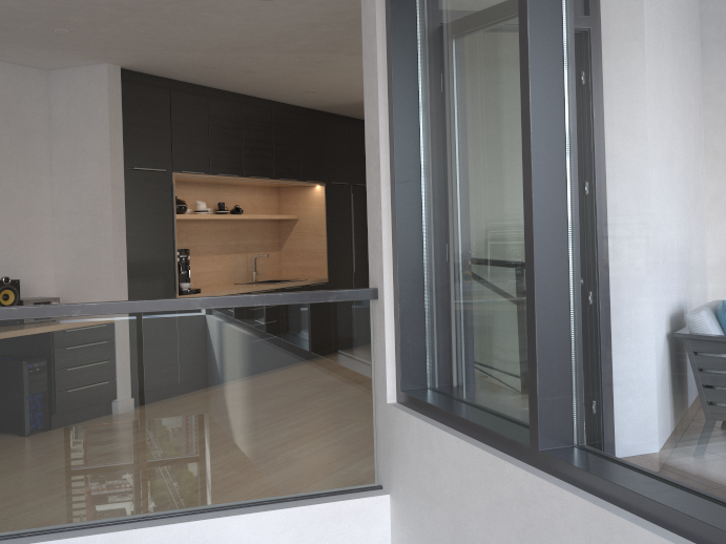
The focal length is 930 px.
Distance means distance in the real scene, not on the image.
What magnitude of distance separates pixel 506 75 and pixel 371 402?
1652 millimetres

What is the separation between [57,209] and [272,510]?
4.38 m

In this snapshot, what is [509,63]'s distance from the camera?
127 inches

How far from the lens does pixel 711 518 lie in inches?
84.9

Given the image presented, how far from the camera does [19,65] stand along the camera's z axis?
725 cm

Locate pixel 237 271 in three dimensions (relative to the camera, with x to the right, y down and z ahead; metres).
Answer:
(-1.30, -0.01, 9.81)

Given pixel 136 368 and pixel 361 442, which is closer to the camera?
pixel 136 368

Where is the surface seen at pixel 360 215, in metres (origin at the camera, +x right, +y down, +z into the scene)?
(-0.02, -0.67, 11.02)

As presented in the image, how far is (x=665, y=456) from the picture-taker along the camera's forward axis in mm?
2463

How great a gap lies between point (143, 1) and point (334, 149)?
5194mm

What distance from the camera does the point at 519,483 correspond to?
9.57 feet

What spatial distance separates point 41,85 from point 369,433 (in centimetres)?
468

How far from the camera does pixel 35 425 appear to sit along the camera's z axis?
3750 mm

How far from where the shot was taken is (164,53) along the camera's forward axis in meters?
6.86

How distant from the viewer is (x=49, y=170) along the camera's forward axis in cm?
752

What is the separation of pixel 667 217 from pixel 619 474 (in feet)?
2.39

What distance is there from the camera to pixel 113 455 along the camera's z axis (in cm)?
384

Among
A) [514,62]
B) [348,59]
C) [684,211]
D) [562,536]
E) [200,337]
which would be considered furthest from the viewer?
[348,59]

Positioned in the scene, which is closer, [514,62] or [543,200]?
[543,200]

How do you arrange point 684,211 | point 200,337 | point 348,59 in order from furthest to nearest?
point 348,59
point 200,337
point 684,211

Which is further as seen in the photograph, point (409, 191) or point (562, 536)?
point (409, 191)

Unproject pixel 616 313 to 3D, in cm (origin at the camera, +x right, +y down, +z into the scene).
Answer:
(73, 12, 265)

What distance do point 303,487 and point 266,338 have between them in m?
0.67
